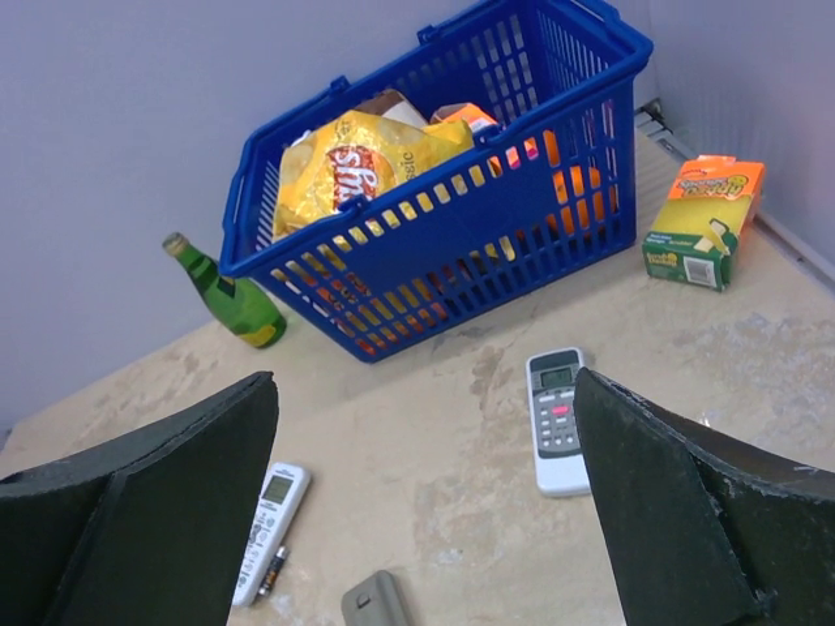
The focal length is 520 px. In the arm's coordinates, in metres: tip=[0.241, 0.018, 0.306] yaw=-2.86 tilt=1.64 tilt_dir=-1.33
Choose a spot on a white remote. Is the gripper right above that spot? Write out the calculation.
White remote: pixel (552, 371)
Where the gripper would land: (618, 623)
Gap right in the picture ≈ -0.004 m
Gap up in the picture ≈ 0.199 m
Picture right, in the arm's axes = (cos(yaw), sin(yaw)) = (cos(-2.86), sin(-2.86)) = (-0.961, -0.278)
Picture up, in the arm's axes = (-sin(yaw), cos(yaw)) = (0.278, -0.961)
Move = gap right · picture right + gap up · picture up = -0.004 · (-0.961, -0.278) + 0.199 · (0.278, -0.961) = (0.059, -0.190) m
Target = tip + move = (0.241, 0.018) + (0.059, -0.190) = (0.300, -0.172) m
Distance to move = √(0.059² + (-0.190)²) = 0.199 m
Lined up (within 0.02 m)? 0.199 ≥ 0.02, so no
